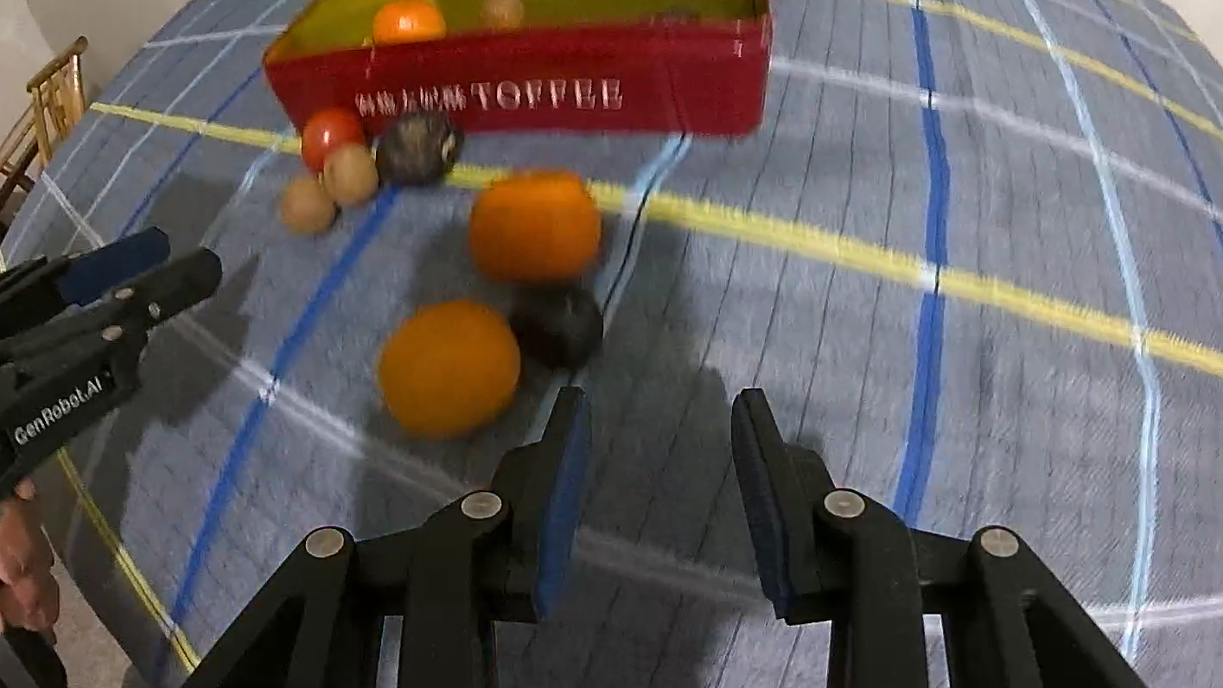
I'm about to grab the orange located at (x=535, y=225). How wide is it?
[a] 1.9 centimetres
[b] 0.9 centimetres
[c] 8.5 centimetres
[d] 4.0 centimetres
[d] 4.0 centimetres

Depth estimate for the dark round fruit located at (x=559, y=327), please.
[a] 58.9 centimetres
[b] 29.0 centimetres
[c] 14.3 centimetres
[c] 14.3 centimetres

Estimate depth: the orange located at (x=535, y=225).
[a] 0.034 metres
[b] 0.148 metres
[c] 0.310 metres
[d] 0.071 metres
[b] 0.148 metres

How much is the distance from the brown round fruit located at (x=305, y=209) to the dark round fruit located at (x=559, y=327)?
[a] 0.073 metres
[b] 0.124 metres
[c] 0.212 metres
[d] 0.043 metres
[b] 0.124 metres

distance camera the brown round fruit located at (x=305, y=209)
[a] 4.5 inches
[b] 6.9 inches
[b] 6.9 inches

